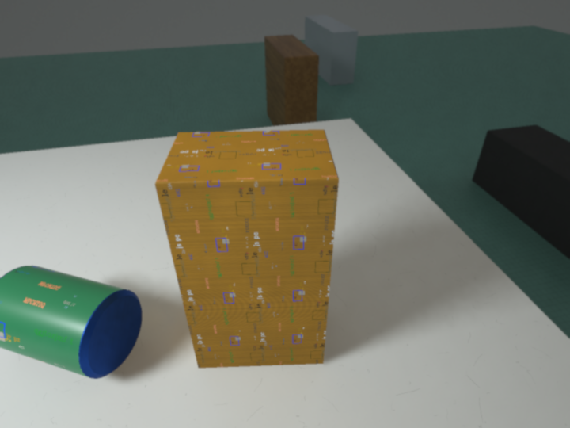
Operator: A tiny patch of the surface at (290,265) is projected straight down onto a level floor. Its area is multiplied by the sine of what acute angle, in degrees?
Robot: 0
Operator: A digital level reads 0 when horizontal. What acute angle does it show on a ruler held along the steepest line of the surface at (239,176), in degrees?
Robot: 1
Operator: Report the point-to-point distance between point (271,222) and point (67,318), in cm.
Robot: 18.3
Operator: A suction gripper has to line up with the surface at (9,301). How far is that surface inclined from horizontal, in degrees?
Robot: 29
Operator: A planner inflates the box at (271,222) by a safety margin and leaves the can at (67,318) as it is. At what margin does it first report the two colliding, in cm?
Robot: 5.3
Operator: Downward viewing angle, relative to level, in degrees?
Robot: 36
